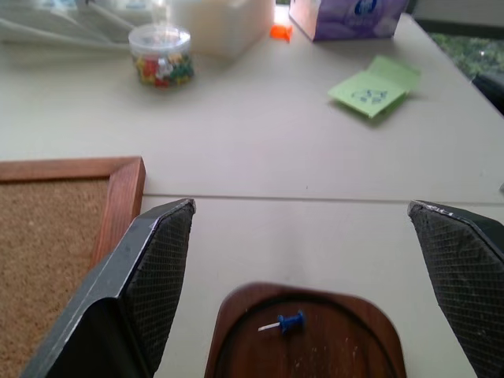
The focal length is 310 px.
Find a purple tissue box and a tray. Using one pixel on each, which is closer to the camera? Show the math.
Purple tissue box: at (346, 16), depth ~ 40.0 cm
Tray: at (307, 335), depth ~ 15.0 cm
Compare the depths: 15.0 < 40.0
Closer: tray
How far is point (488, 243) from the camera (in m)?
0.07
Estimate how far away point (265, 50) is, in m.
0.39
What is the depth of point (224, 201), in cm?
20.9
